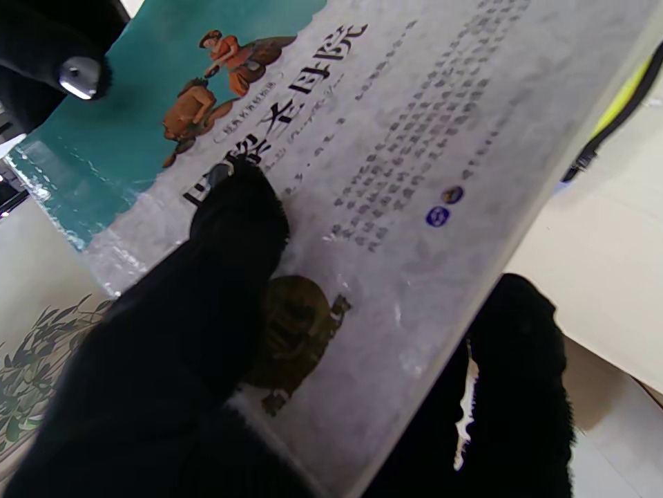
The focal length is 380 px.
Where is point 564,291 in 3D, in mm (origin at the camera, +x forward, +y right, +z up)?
(422, 255, -47)

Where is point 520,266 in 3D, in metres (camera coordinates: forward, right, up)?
(0.446, 0.218, -0.021)

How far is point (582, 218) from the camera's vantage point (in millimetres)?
340

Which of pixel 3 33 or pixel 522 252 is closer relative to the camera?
pixel 3 33

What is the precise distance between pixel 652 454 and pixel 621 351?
130mm

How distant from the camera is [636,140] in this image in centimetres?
26.3

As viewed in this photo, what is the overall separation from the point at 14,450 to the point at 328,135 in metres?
0.801

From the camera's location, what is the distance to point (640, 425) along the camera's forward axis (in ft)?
1.473

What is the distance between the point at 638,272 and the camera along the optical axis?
335 millimetres

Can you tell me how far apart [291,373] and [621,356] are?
48.1cm

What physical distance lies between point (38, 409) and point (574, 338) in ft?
2.789

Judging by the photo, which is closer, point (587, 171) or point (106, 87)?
point (106, 87)

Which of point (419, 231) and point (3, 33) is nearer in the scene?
point (419, 231)

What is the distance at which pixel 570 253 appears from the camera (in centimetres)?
37.7

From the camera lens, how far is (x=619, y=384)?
1.548ft

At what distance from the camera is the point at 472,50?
110 mm

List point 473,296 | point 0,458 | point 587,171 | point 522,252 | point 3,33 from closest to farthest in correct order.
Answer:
point 473,296, point 3,33, point 587,171, point 522,252, point 0,458

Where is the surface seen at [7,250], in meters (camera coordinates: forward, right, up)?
(0.866, -0.778, -0.004)

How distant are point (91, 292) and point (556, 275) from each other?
841 mm

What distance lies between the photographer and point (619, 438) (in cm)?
44.5

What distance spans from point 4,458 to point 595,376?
89.8 cm

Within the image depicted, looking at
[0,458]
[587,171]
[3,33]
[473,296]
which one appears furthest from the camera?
[0,458]

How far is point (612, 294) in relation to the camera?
14.76 inches
